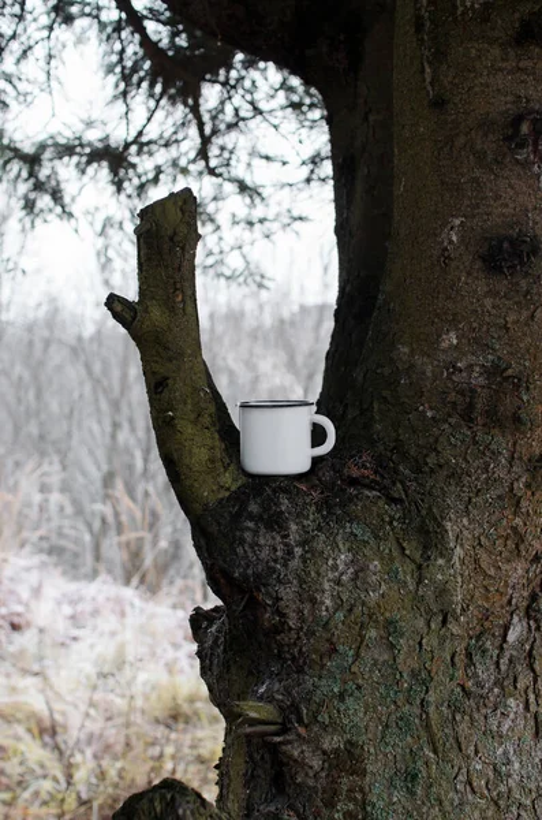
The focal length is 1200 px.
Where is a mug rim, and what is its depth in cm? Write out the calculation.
Pixel: (276, 403)
Edge pixels: (239, 403), (313, 402)
Size in pixels = √((313 - 239)² + (403 - 402)²) = 74 px
Actual size ≈ 8.6 cm
Distance = focal length · actual size / size in pixels = 1200 · 8.6 / 74 = 139.5 cm
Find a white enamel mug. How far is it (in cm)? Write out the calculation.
Pixel: (280, 438)
Edge pixels: (240, 439), (335, 433)
Size in pixels = √((335 - 240)² + (439 - 433)²) = 95 px
Actual size ≈ 10.9 cm
Distance = focal length · actual size / size in pixels = 1200 · 10.9 / 95 = 137.7 cm
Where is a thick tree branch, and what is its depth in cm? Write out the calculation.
Pixel: (179, 358)
Edge pixels: (154, 202), (204, 509)
Size in pixels = √((204 - 154)² + (509 - 202)²) = 311 px
Actual size ≈ 34.9 cm
Distance = focal length · actual size / size in pixels = 1200 · 34.9 / 311 = 134.7 cm
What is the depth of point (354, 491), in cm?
136.3
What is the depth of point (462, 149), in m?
1.39
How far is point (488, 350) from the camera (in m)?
1.36
